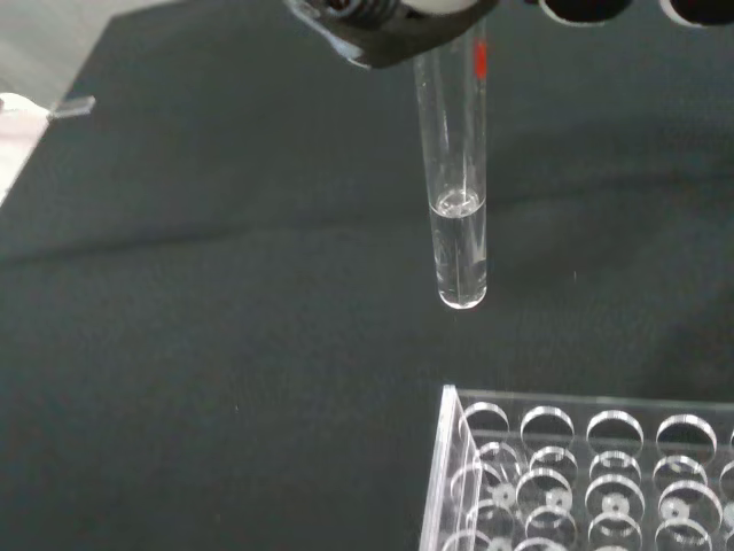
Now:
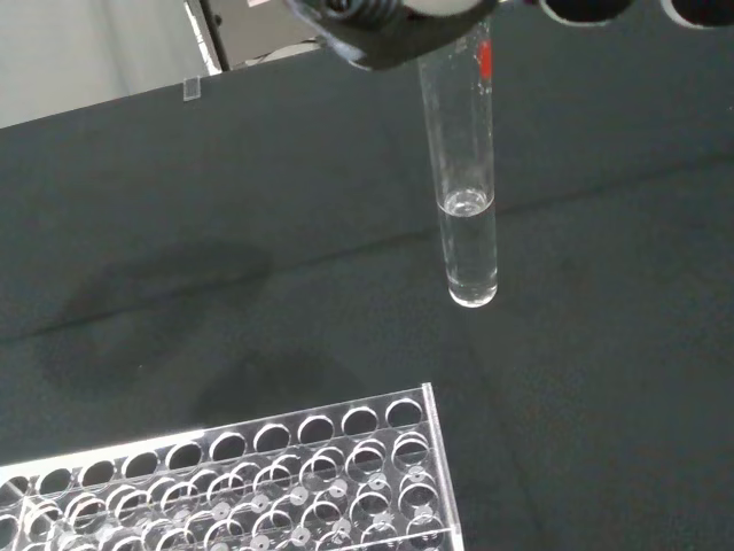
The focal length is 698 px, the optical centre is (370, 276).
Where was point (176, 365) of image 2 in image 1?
[631, 283]
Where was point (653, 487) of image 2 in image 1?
out of view
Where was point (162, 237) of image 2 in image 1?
[589, 109]
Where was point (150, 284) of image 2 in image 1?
[580, 169]
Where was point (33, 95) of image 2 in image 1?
out of view
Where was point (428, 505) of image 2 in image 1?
out of view
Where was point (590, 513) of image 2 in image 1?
out of view
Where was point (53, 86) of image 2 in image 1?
out of view
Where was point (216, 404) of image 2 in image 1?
[702, 349]
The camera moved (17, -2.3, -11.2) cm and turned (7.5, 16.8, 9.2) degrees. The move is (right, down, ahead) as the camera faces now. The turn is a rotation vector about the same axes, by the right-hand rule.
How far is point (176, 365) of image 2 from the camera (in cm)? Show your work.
Same point in image 1: (631, 283)
Lens distortion: small
Corrected for the turn = (631, 283) rotated by (-7.5, -16.8, -9.2) degrees = (422, 348)
Disparity in x = 422 - 176 = 246 px
Pixels from centre = 422 - 370 = 52 px
Depth = (focal length * move right - pixels from centre * move ahead) / disparity = (698 * 17 - 52 * (-11.2)) / 246 = (11866 - (-582.4)) / 246 = 12448.4 / 246 = 50.6 cm
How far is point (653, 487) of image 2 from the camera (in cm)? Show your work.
Same point in image 1: out of view, so can't triangulate
Depth by eye ~ 40.4 cm
